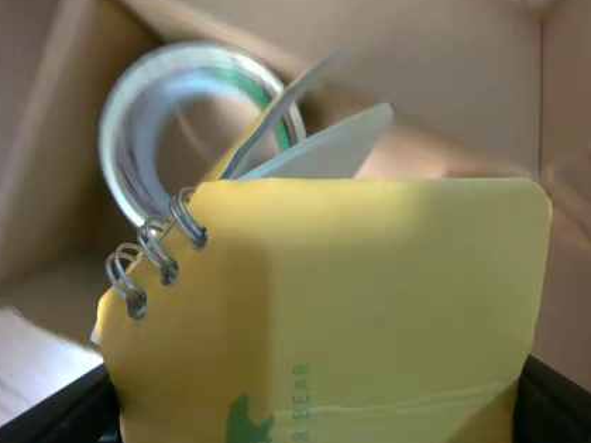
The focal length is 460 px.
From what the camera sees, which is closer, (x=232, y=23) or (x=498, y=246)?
(x=498, y=246)

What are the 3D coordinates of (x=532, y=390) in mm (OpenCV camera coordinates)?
(43, 31, 80)

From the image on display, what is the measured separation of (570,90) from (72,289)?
242 mm

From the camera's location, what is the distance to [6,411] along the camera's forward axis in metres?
0.308

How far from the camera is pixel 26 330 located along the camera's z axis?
0.299 metres

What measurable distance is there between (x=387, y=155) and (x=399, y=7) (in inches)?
3.43

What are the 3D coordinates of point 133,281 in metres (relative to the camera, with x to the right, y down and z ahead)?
(-0.028, 0.011, 0.083)

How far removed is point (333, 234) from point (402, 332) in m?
0.023

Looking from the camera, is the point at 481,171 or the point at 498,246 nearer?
the point at 498,246

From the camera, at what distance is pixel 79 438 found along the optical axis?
8.1cm

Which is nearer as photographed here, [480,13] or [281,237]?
[281,237]

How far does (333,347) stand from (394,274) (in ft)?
0.056

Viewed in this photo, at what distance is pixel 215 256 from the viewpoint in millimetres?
78

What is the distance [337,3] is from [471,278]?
16.3cm

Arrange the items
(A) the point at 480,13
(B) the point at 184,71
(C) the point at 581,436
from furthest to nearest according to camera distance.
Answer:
(A) the point at 480,13 > (B) the point at 184,71 > (C) the point at 581,436

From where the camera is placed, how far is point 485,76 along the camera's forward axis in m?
0.206

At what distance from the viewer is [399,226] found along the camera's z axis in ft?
0.257

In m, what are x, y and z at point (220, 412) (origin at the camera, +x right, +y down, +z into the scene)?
(-0.013, 0.035, 0.084)

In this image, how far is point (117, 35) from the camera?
0.672ft

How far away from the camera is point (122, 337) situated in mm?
85

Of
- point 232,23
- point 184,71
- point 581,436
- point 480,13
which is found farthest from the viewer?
point 480,13

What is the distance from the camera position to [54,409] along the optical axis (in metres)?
0.076
